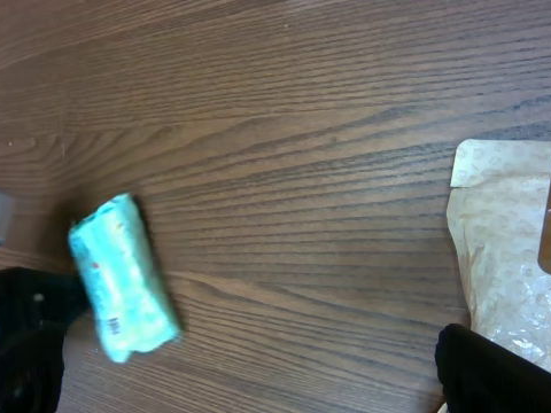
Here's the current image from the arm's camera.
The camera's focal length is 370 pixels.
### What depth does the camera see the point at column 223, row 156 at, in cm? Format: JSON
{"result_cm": 28.5}

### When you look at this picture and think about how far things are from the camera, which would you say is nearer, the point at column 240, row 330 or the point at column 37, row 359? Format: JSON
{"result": "point at column 37, row 359"}

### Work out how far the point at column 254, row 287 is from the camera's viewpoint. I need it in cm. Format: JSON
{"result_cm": 27.4}

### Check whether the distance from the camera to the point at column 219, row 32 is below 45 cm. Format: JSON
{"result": true}

